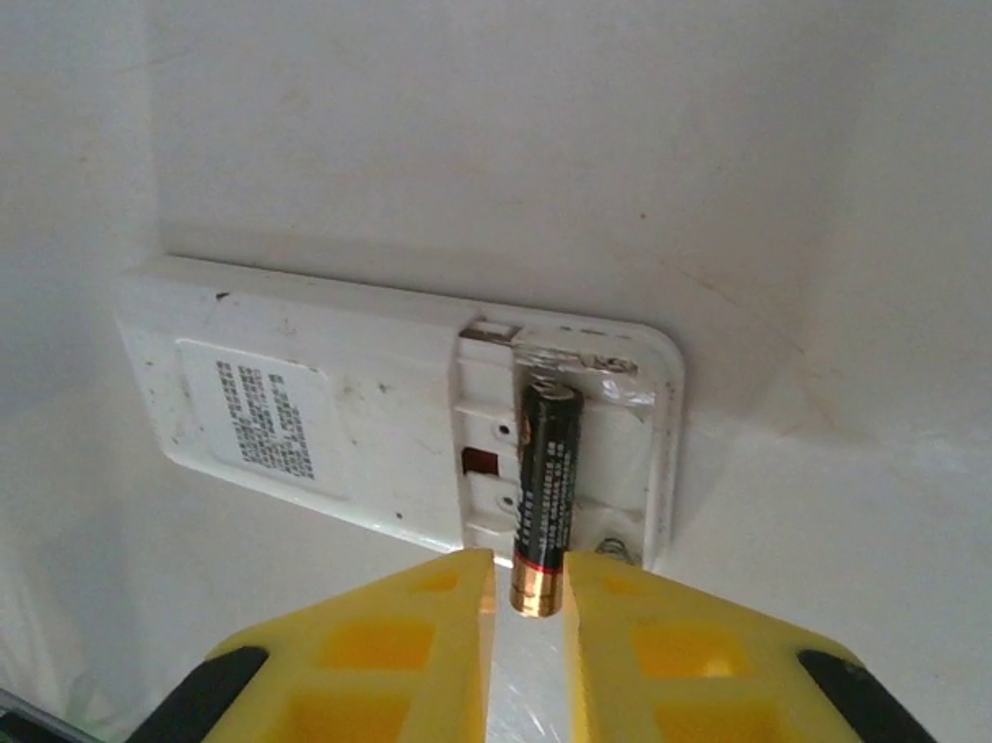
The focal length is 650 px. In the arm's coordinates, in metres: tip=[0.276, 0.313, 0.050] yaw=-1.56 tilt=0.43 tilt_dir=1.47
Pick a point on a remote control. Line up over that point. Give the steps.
Remote control: pixel (377, 418)
Spot straight below the gripper: (582, 497)
Error right in the picture ≈ -0.039 m
Error up in the picture ≈ 0.009 m
Picture right, in the arm's axes = (cos(yaw), sin(yaw)) = (cos(-1.56), sin(-1.56)) = (0.011, -1.000)
Picture up, in the arm's axes = (-sin(yaw), cos(yaw)) = (1.000, 0.011)
Move = error right × picture right + error up × picture up = -0.039 × (0.011, -1.000) + 0.009 × (1.000, 0.011) = (0.009, 0.039) m
Target = tip + move = (0.276, 0.313) + (0.009, 0.039) = (0.285, 0.352) m
Distance to move = √(0.009² + 0.039²) = 0.040 m
Lined up to begin with (within 0.02 m)? 0.040 ≥ 0.02, so no
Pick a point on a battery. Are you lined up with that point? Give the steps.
Battery: pixel (544, 480)
Spot straight below the gripper: (582, 497)
Error right in the picture ≈ -0.006 m
Error up in the picture ≈ 0.003 m
Picture right, in the arm's axes = (cos(yaw), sin(yaw)) = (cos(-1.56), sin(-1.56)) = (0.011, -1.000)
Picture up, in the arm's axes = (-sin(yaw), cos(yaw)) = (1.000, 0.011)
Move = error right × picture right + error up × picture up = -0.006 × (0.011, -1.000) + 0.003 × (1.000, 0.011) = (0.003, 0.006) m
Target = tip + move = (0.276, 0.313) + (0.003, 0.006) = (0.279, 0.319) m
Distance to move = √(0.003² + 0.006²) = 0.007 m
Lined up (within 0.02 m)? 0.007 < 0.02, so yes
